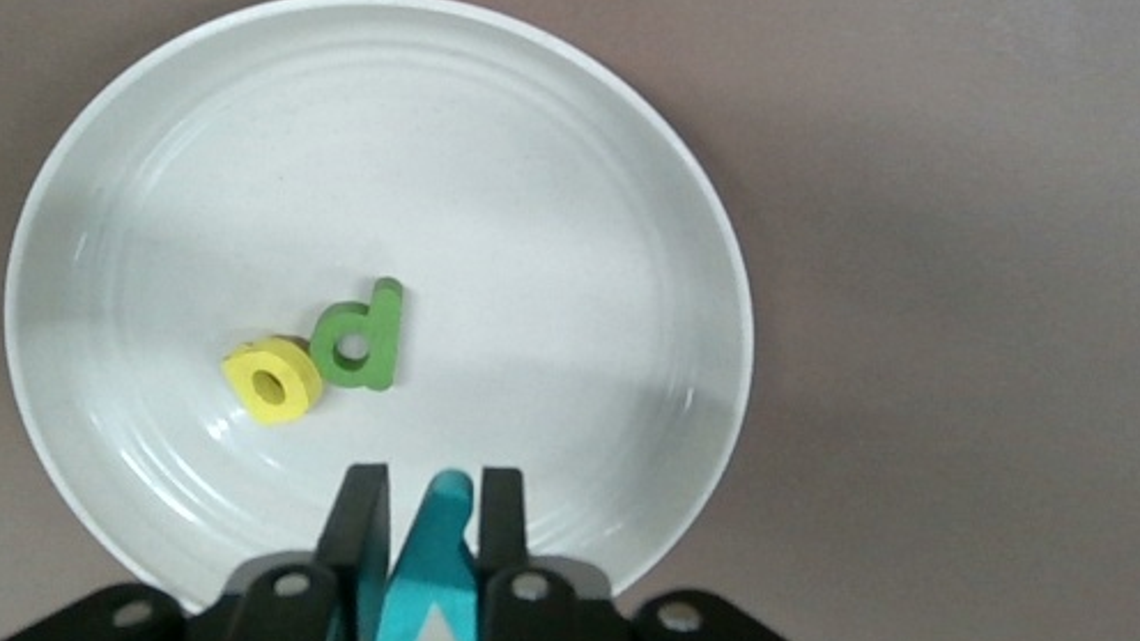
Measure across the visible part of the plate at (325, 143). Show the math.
Real span ≈ 19.4 cm
Opposite edges: (4, 310), (746, 282)
Span in pixels = sqrt((746 - 4)^2 + (310 - 282)^2) = 743 px
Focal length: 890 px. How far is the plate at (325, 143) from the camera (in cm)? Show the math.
Distance = focal length * real span / span in pixels = 890 * 19.4 / 743 = 23.2 cm
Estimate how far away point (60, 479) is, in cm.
24.7
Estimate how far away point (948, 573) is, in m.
0.287
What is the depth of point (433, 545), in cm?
15.0
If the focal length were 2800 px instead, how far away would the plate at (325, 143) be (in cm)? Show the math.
Distance = focal length * real span / span in pixels = 2800 * 19.4 / 743 = 73.1 cm
